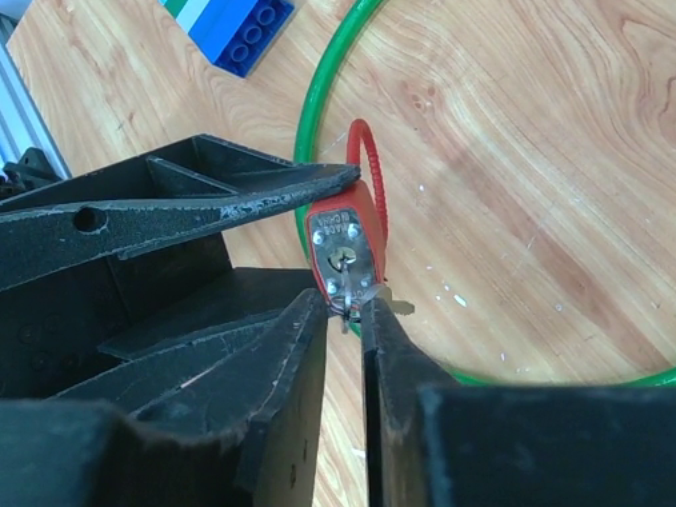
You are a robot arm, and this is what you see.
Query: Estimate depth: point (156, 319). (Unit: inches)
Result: 8.3 in
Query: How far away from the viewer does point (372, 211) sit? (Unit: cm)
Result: 18.0 cm
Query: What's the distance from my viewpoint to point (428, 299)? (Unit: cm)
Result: 33.4 cm
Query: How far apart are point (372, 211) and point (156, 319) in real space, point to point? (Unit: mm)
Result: 90 mm
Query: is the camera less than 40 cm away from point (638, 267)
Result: yes
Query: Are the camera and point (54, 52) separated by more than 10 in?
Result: yes
